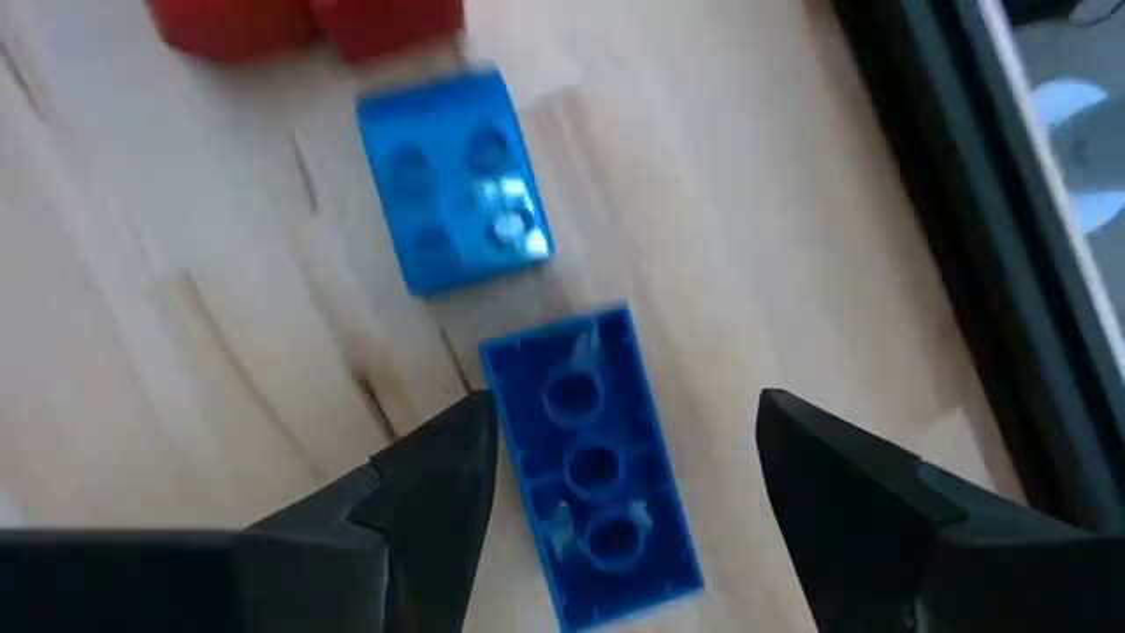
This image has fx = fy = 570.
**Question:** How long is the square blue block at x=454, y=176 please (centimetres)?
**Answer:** 4.3 cm.

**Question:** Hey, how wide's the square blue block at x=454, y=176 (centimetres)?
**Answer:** It measures about 3.1 cm.

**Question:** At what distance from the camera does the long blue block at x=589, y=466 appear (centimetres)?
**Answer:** 11.5 cm, roughly.

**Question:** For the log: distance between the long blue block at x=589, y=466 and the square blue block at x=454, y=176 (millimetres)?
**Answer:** Just about 65 mm.

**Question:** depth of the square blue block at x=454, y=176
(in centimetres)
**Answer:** About 11.5 cm.

